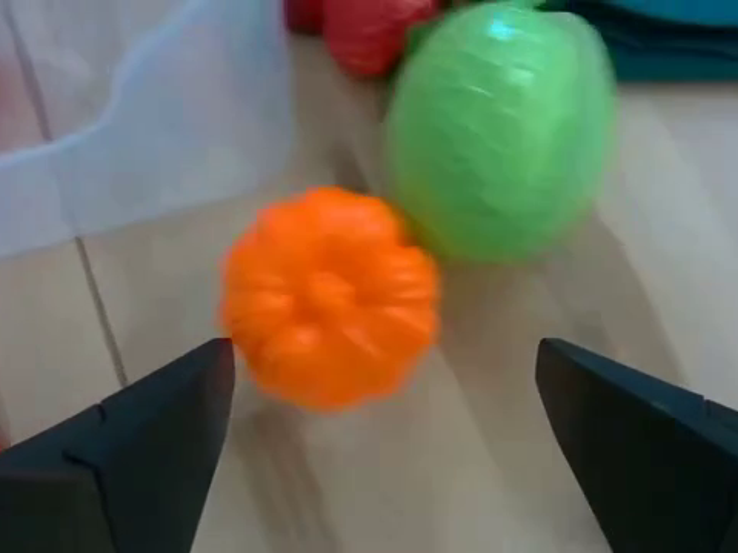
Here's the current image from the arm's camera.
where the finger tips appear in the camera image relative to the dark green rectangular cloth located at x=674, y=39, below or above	Below.
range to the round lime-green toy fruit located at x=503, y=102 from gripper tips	2 inches.
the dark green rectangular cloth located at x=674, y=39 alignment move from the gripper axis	Right by 3 inches, up by 3 inches.
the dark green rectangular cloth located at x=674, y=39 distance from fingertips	5 inches.
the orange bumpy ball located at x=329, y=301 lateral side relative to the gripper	Left.
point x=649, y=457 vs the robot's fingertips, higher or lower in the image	Lower.
